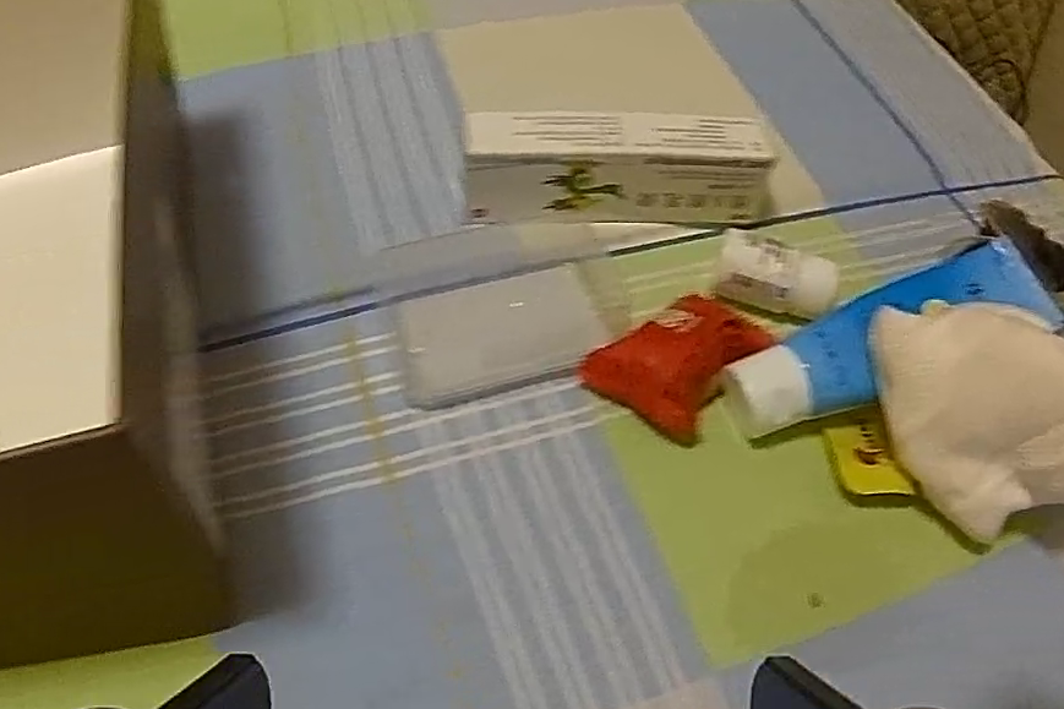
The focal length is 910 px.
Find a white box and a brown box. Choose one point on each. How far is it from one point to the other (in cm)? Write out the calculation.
White box: pixel (533, 165), depth ≈ 34.3 cm
Brown box: pixel (16, 66), depth ≈ 32.3 cm
Gap in the image plane ≈ 22.5 cm
Depth gap = 34.3 − 32.3 = 2.0 cm
Straight-line distance = √(gap in the image plane² + depth gap²) = √(22.5² + 2.0²) = 22.6 cm
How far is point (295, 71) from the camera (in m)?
0.418
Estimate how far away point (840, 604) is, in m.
0.286
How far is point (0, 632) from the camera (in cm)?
23.3
